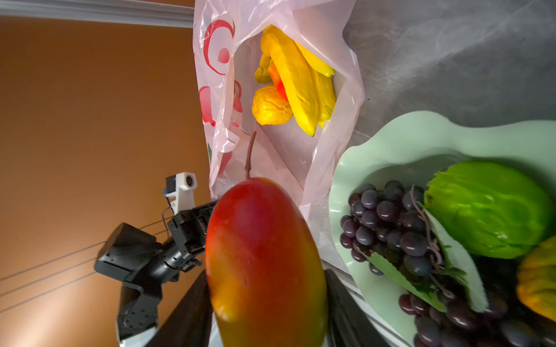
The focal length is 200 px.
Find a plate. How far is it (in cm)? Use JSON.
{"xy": [406, 141], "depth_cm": 17.7}
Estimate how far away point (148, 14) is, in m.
0.633
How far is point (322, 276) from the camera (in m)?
0.080
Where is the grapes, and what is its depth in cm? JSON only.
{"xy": [388, 216], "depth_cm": 18.1}
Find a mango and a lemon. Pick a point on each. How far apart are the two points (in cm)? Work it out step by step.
Mango: pixel (264, 258), depth ≈ 7.1 cm
Lemon: pixel (271, 106), depth ≈ 33.5 cm
Offset in the image plane ≈ 13.1 cm
Depth offset = 33.5 - 7.1 = 26.4 cm
Total distance = √(offset in the image plane² + depth offset²) = √(13.1² + 26.4²) = 29.5 cm
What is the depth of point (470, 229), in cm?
13.9
